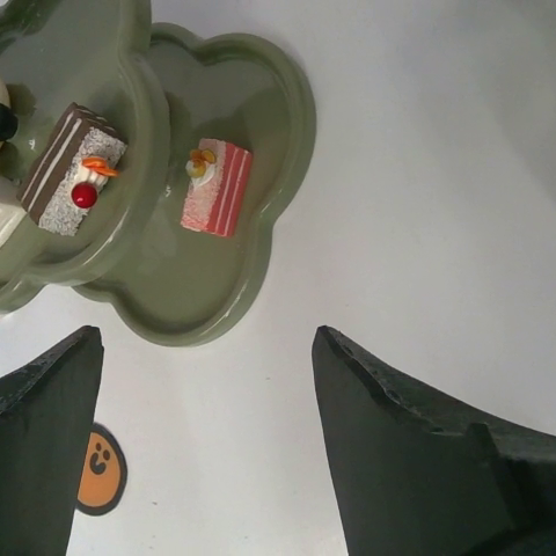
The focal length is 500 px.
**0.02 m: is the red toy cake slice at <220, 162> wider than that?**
yep

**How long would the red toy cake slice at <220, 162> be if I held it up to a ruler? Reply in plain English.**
The longest measurement of the red toy cake slice at <220, 162> is around 0.064 m.

